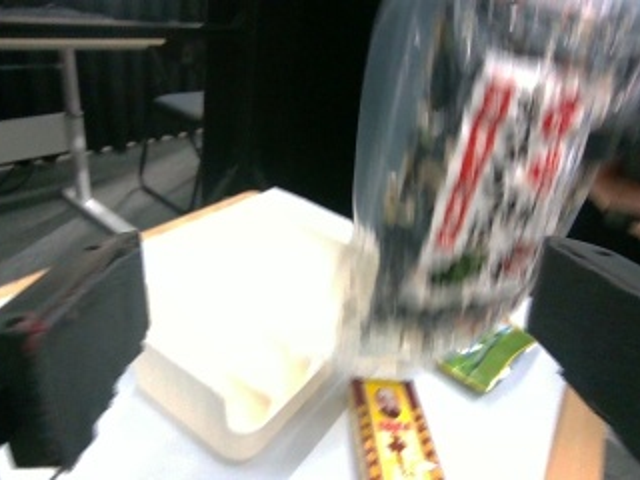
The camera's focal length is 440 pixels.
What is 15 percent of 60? It is 9.
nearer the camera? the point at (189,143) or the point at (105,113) point at (105,113)
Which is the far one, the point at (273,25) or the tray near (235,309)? point at (273,25)
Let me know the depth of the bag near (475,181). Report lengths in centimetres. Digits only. 20.3
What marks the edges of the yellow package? Its long edges have a dark and yellow striped pattern.
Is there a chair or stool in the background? Yes, there appears to be a dark seat with thin legs in the background at the upper left.
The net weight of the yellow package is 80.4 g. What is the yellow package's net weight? The yellow package's net weight is 80.4 g.
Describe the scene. A blurry clear package with a red and white label hangs between two dark gripper fingers, over a white surface. A cream-coloured open container sits to the left, with a yellow package and a green packet nearby. Behind them are a table, a dark seat and dark curtains.
